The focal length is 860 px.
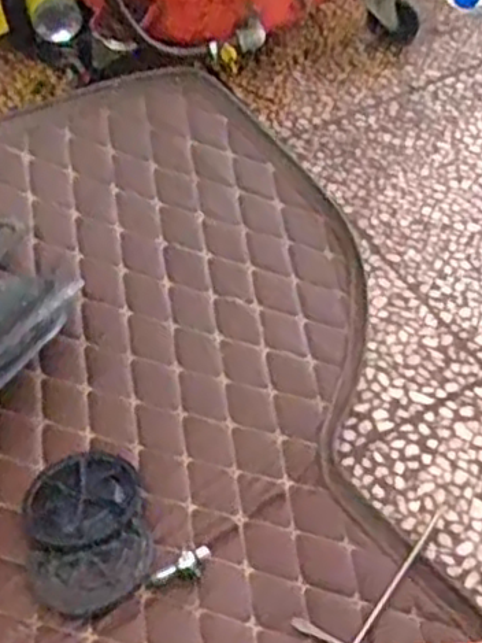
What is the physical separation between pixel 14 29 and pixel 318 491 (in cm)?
77.2

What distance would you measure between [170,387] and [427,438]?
24.0 cm

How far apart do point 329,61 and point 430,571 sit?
0.709 m

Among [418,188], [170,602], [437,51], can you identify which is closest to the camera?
[170,602]

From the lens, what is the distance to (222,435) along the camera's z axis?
773mm

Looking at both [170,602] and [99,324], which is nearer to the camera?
[170,602]

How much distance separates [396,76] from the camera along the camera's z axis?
111.8 cm

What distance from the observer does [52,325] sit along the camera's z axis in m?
0.724

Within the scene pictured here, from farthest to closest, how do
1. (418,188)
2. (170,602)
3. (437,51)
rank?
(437,51)
(418,188)
(170,602)

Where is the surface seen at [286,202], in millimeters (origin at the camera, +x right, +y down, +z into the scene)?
(47, -123, 885)

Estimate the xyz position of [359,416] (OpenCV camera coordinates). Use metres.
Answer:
(0.109, 0.087, 0.796)

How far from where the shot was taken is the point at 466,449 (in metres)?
0.774

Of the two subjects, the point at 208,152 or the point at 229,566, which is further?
the point at 208,152

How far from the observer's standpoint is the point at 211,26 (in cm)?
101.1

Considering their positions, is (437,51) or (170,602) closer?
(170,602)

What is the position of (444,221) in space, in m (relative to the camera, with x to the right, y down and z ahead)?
(0.227, -0.112, 0.953)

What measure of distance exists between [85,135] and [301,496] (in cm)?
43.0

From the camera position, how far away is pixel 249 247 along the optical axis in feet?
2.830

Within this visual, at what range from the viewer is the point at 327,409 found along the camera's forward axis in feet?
2.594

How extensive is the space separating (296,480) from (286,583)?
89 millimetres

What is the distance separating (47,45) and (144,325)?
0.515m

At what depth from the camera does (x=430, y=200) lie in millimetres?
972

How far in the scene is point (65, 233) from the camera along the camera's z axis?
844 mm
